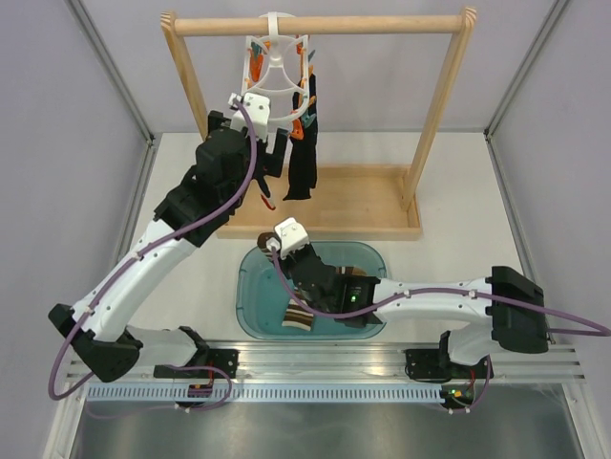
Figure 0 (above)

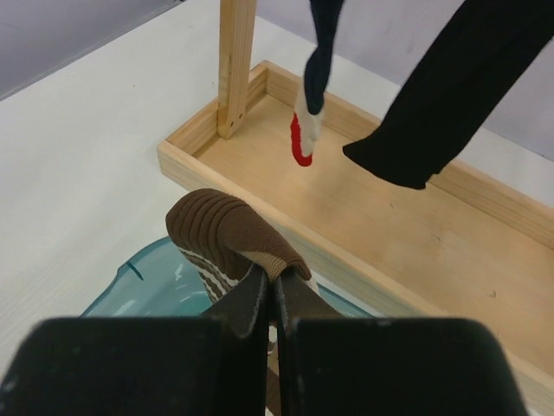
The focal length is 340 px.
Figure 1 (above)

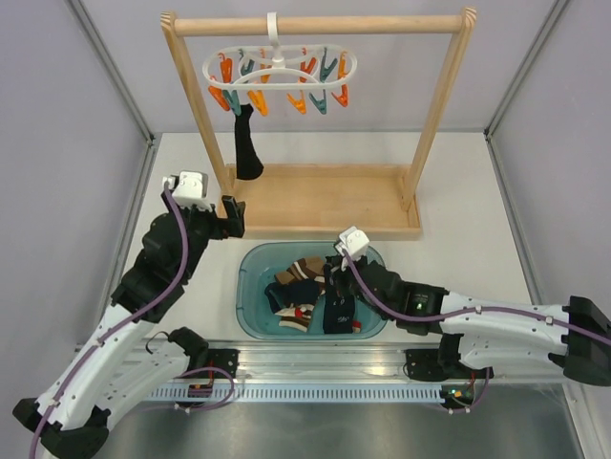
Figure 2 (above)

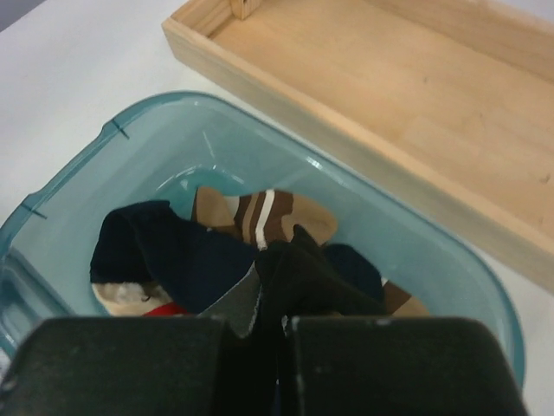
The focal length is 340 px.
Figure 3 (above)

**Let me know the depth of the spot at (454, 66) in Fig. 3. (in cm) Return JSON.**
{"estimate_cm": 39.4}

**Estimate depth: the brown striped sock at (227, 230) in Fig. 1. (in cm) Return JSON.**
{"estimate_cm": 13.7}

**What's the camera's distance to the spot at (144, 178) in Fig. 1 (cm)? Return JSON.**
{"estimate_cm": 43.5}

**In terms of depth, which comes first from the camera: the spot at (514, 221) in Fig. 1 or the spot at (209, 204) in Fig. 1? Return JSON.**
{"estimate": "spot at (209, 204) in Fig. 1"}

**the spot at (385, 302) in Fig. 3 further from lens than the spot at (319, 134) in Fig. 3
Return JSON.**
{"estimate": false}

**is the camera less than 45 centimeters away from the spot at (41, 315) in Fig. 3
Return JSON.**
{"estimate": true}

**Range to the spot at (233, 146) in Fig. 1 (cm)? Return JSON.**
{"estimate_cm": 47.9}

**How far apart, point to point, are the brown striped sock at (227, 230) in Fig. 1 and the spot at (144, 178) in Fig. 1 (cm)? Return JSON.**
{"estimate_cm": 33.6}

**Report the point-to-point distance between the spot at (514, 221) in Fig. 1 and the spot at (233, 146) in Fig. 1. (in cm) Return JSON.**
{"estimate_cm": 40.7}

